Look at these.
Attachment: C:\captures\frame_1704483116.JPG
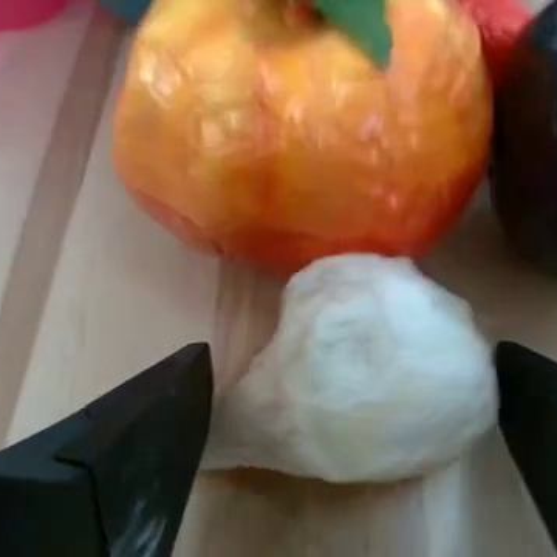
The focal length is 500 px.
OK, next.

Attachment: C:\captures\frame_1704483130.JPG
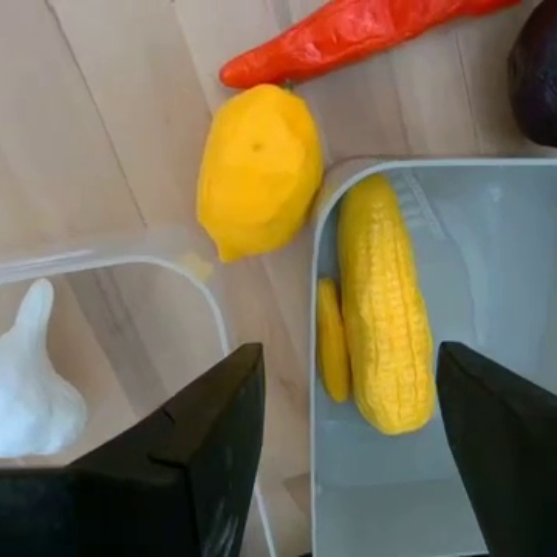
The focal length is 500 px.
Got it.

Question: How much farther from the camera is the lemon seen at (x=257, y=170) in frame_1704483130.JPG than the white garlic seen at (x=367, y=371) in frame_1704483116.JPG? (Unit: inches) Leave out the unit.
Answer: 3.9

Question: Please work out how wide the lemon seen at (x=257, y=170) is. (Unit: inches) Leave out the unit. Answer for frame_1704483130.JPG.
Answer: 1.8

